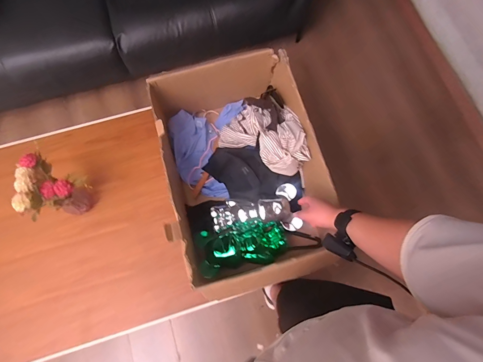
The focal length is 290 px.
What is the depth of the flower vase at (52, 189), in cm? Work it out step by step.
Edges: (10, 201), (93, 200)
True size ≈ 25.3 cm
Size in pixels = √((93 − 10)² + (201 − 200)²) = 83 px
Distance = focal length × true size / size in pixels = 290 × 25.3 / 83 = 88.4 cm
